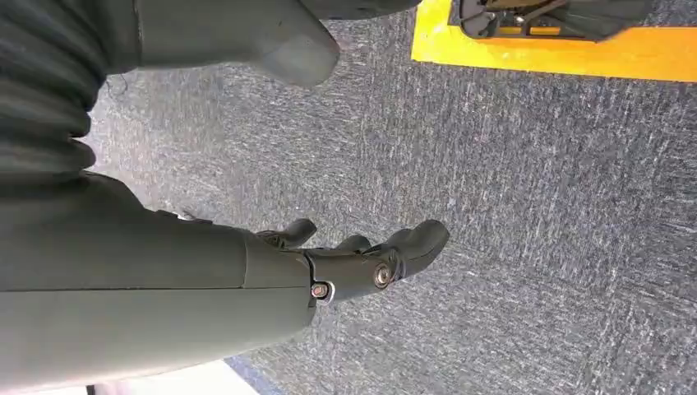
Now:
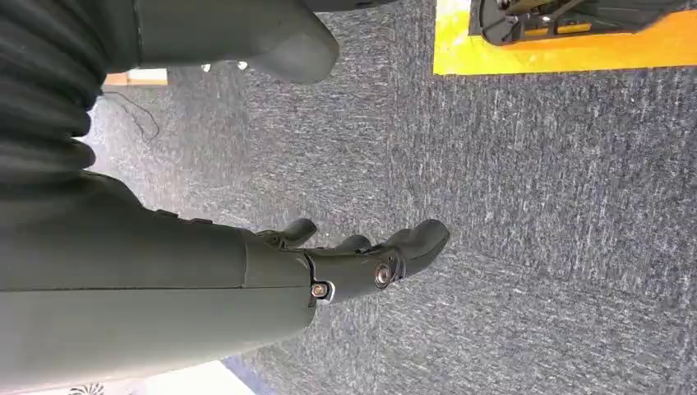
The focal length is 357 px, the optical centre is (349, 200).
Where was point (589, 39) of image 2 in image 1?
[557, 43]
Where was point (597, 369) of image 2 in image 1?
[532, 345]
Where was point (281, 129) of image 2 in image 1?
[257, 99]
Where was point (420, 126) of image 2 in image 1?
[394, 109]
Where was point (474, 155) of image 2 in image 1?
[443, 144]
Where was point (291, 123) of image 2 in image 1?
[267, 94]
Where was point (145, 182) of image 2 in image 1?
[111, 140]
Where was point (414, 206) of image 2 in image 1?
[383, 187]
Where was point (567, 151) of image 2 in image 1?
[527, 148]
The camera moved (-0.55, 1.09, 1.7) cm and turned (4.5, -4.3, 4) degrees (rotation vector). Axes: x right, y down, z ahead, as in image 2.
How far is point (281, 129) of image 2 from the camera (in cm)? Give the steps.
In image 1: (257, 99)
Lens distortion: small
Without the rotation = (257, 99) rotated by (-4.5, 4.3, -4) degrees = (281, 136)
Shift in y = 136 − 129 = 7 px, too small to triangulate
Depth ≈ 87.3 cm
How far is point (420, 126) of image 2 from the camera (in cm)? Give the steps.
In image 1: (394, 109)
Lens distortion: small
Without the rotation = (394, 109) rotated by (-4.5, 4.3, -4) degrees = (415, 134)
Shift in y = 134 − 126 = 8 px, too small to triangulate
Depth ≈ 62.6 cm
